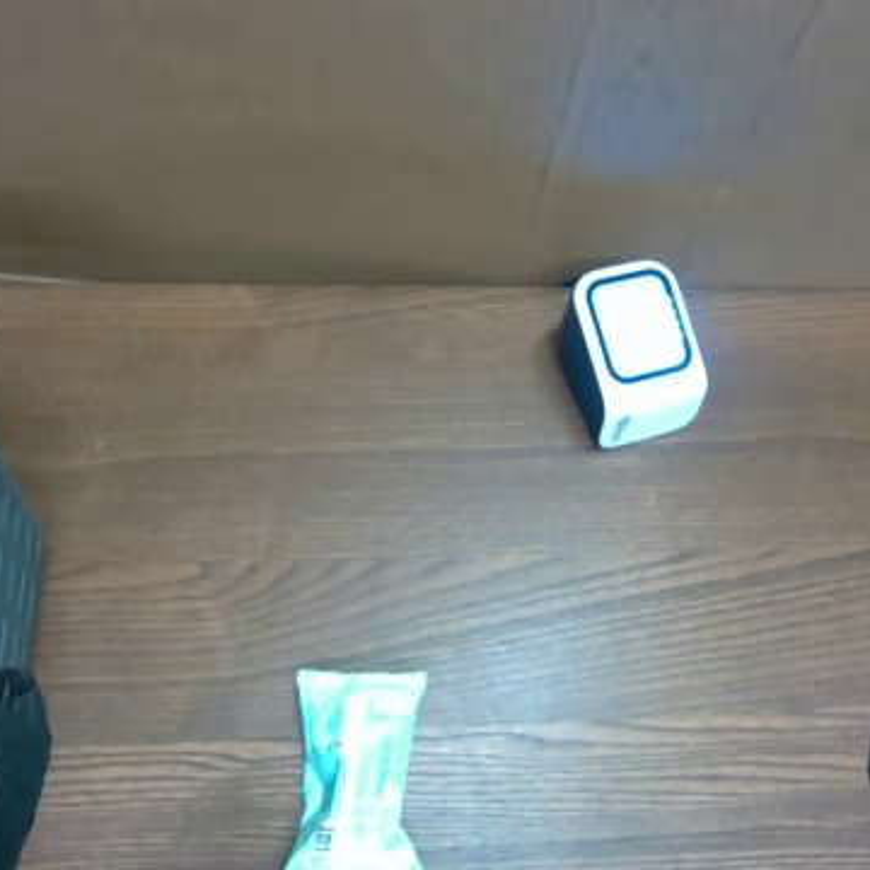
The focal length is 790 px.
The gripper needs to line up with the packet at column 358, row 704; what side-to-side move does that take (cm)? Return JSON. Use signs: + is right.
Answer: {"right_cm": -6.2}
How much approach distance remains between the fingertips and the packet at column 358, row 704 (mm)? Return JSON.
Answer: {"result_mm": 315}
